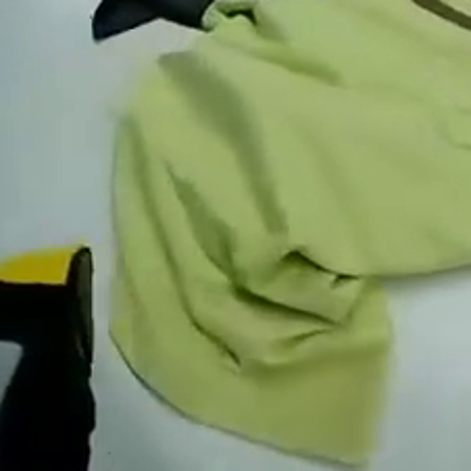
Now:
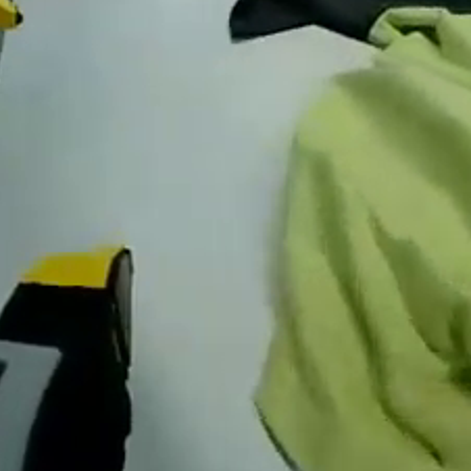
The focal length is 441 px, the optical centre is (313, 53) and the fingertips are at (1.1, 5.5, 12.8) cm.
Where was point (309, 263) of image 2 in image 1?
[129, 213]
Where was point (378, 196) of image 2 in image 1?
[175, 156]
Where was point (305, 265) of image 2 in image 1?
[127, 214]
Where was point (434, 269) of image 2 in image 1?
[211, 208]
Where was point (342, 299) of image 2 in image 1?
[153, 238]
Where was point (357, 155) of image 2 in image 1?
[165, 123]
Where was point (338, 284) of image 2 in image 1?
[149, 227]
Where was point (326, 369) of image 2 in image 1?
[147, 295]
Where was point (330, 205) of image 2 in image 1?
[142, 166]
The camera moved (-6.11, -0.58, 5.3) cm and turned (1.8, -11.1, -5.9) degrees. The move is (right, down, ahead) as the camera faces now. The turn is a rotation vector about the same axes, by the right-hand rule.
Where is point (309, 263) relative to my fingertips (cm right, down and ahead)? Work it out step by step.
Match in image 1: (129, 213)
Lens distortion: too large to triangulate
Depth by eye ≈ 16.4 cm
Right of the camera ≈ -0.2 cm
Down from the camera ≈ 8.5 cm
Offset = (right, down, depth) − fingertips = (-0.2, 8.5, 16.4) − (1.1, 5.5, 12.8) = (-1.3, 3.0, 3.6) cm
Would closing now pinch that exact spot? no
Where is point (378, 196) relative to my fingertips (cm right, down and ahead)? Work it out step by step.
Match in image 1: (175, 156)
Lens distortion: too large to triangulate
Depth by eye ≈ 16.6 cm
Right of the camera ≈ 2.5 cm
Down from the camera ≈ 5.6 cm
Offset = (right, down, depth) − fingertips = (2.5, 5.6, 16.6) − (1.1, 5.5, 12.8) = (1.4, 0.1, 3.8) cm
Would closing now pinch that exact spot? no
